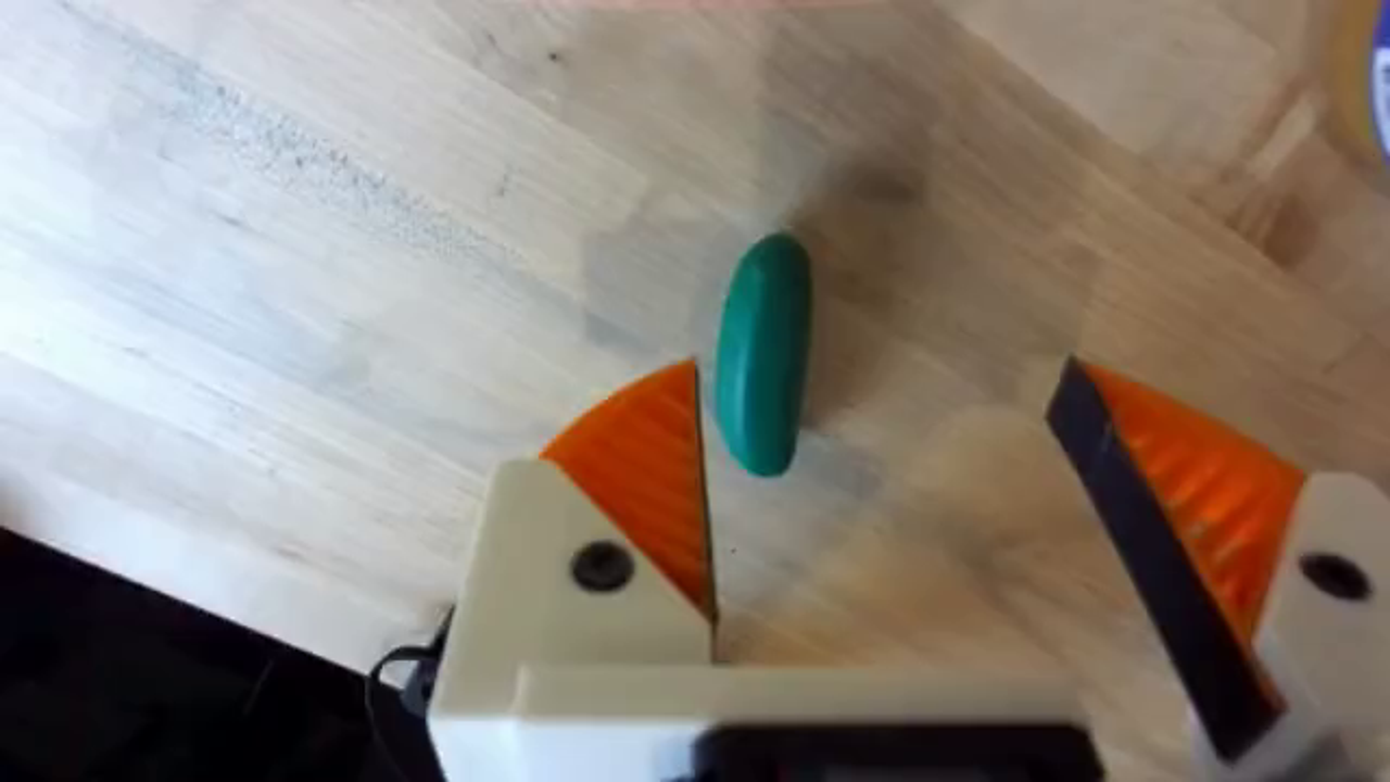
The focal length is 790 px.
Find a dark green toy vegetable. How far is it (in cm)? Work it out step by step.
Pixel: (765, 329)
Opposite edges: (751, 469), (774, 236)
Size in the image = sqrt((774 - 751)^2 + (469 - 236)^2) = 234 px
Physical size ≈ 8.2 cm
Distance from the camera = focal length * physical size / size in the image = 790 * 8.2 / 234 = 27.7 cm
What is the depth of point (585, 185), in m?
0.27
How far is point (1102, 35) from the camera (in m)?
0.25
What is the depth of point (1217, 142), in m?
0.26
